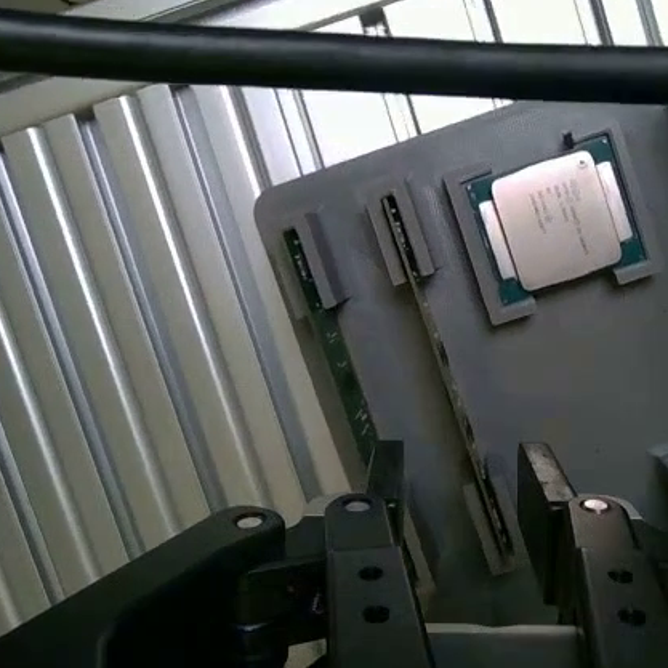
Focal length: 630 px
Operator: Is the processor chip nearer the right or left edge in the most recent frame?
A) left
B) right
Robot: B
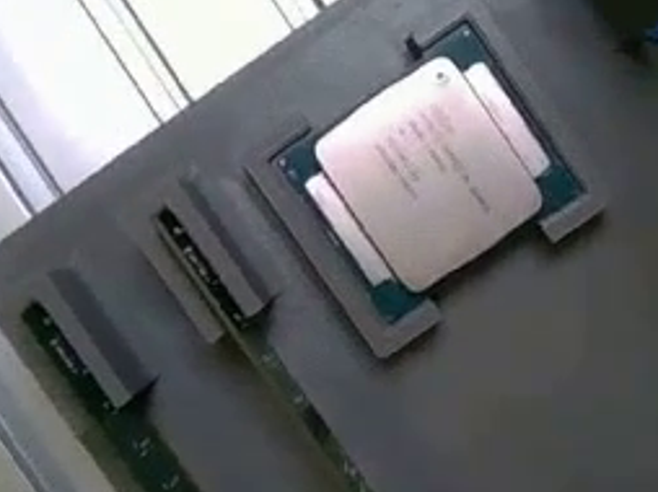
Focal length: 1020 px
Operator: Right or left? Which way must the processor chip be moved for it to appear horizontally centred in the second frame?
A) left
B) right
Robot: A
